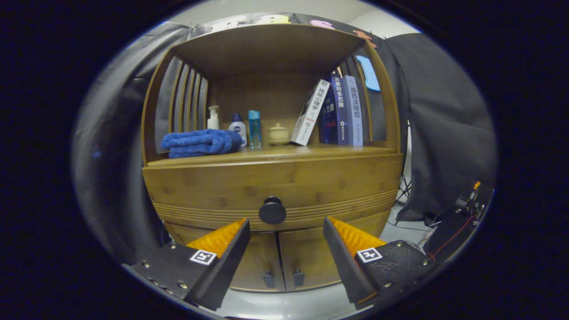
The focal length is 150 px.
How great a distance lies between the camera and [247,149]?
1.249ft

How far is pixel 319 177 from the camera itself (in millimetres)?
222

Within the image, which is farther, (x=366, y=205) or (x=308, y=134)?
(x=308, y=134)

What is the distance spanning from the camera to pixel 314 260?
0.876ft

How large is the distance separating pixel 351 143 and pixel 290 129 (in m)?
0.264

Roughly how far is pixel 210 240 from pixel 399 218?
1406mm

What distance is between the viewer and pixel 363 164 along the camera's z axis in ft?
0.745

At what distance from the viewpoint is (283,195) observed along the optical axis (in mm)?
222

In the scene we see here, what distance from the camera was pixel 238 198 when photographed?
0.215m

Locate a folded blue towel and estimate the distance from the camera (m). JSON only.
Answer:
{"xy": [200, 142], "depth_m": 0.255}

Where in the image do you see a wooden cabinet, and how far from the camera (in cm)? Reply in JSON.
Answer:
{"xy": [222, 184], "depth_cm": 20.8}

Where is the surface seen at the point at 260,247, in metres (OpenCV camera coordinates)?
(-0.055, 0.186, 0.245)

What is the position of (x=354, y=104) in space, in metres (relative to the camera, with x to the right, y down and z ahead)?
(0.193, -0.203, 0.354)

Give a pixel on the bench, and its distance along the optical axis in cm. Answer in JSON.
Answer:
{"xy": [311, 152], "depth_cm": 24.6}

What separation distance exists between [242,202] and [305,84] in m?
0.591

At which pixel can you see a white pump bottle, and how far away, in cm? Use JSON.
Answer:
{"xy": [214, 118], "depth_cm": 45.2}

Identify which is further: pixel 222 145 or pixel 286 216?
pixel 222 145

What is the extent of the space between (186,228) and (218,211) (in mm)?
108

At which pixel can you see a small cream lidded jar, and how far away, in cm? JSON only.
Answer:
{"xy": [278, 134], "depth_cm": 45.8}

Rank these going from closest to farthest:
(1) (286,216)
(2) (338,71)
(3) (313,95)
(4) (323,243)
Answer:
(1) (286,216) → (4) (323,243) → (3) (313,95) → (2) (338,71)

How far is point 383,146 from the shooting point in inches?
11.45

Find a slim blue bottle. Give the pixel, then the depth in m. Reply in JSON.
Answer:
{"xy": [254, 129], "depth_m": 0.470}

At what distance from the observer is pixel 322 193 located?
22.8 centimetres
